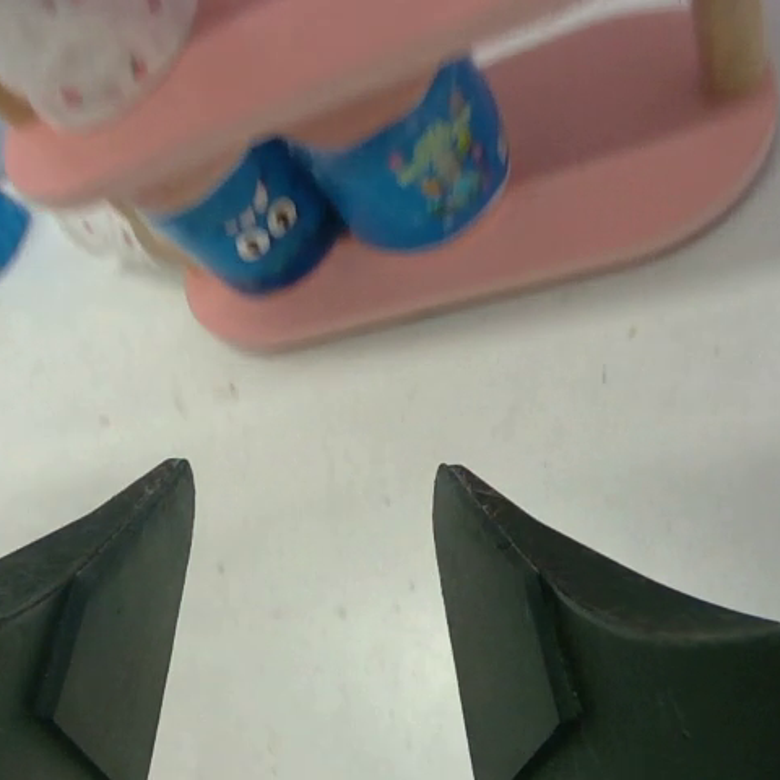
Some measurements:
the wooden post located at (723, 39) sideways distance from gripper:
203 mm right.
